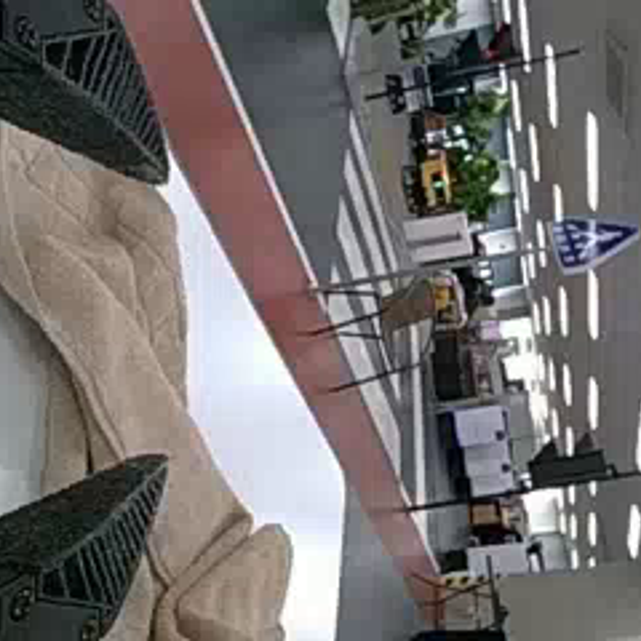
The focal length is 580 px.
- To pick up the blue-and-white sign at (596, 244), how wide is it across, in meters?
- 0.400 meters
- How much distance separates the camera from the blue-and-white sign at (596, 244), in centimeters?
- 330.3 centimeters
